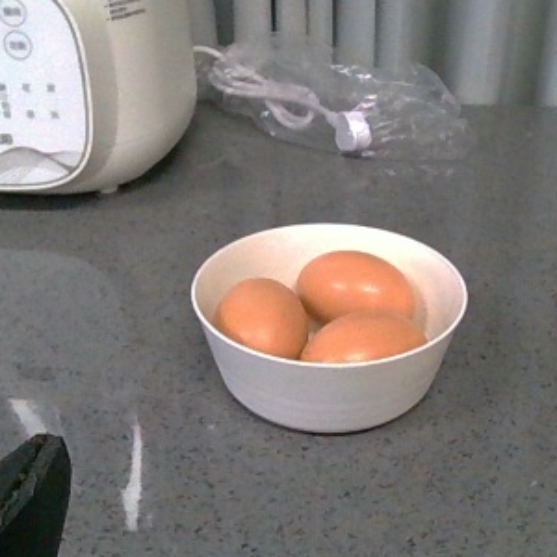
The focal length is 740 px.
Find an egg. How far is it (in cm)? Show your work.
Location: (259, 316)
Edges: (225, 295), (306, 336)
Size in the image = √((306 − 225)² + (336 − 295)²) = 91 px
Actual size ≈ 4.1 cm
Depth = focal length × actual size / size in the image = 740 × 4.1 / 91 = 33.3 cm
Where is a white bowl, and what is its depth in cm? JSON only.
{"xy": [303, 396], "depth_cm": 28.7}
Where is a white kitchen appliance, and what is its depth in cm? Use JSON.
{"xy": [19, 30], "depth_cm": 42.8}
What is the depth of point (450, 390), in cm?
33.3
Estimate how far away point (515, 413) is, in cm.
32.1
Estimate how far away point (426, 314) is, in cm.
34.0
